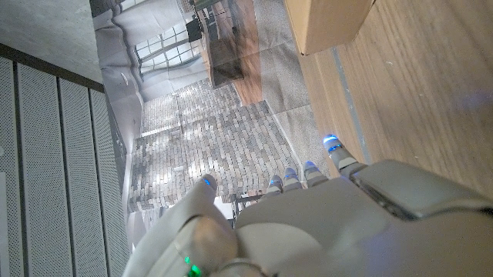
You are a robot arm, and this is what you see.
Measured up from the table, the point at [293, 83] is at 0.03 metres.
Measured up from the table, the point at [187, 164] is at 0.47 metres.
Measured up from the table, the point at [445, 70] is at 0.00 metres.
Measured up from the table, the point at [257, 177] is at 0.22 metres.
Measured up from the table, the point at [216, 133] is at 0.33 metres.
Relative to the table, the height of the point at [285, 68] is 0.04 metres.
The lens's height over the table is 0.11 metres.
